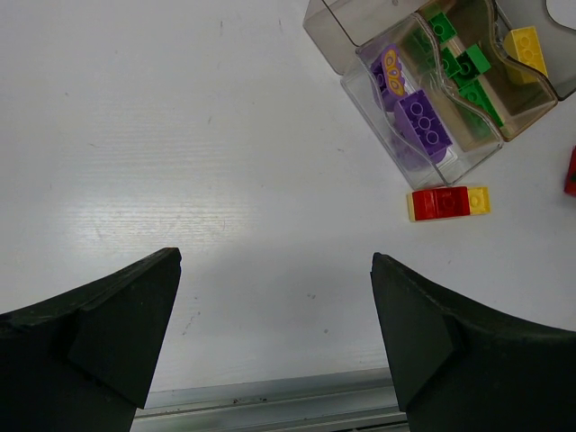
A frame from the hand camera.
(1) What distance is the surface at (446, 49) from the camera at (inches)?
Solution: Looks like 15.4 inches.
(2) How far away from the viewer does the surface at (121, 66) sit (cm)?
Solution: 35.8 centimetres, roughly.
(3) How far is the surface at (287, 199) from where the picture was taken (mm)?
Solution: Around 376 millimetres.
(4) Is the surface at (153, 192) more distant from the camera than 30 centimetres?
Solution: yes
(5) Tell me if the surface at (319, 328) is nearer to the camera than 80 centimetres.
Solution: yes
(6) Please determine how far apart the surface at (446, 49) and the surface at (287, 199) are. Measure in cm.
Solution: The distance is about 24.6 centimetres.
